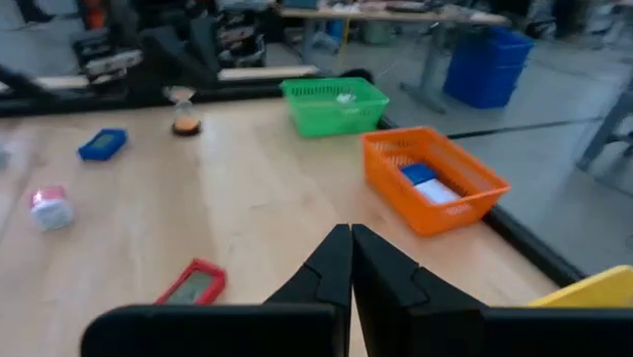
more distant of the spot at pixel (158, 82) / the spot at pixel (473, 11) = spot at pixel (473, 11)
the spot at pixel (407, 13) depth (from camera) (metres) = 2.06
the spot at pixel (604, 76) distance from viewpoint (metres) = 3.64
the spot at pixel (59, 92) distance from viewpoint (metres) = 0.54
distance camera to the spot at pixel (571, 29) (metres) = 4.33
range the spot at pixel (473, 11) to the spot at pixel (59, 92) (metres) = 2.51
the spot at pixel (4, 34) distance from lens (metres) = 2.73
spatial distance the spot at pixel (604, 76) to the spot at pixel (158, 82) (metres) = 4.80
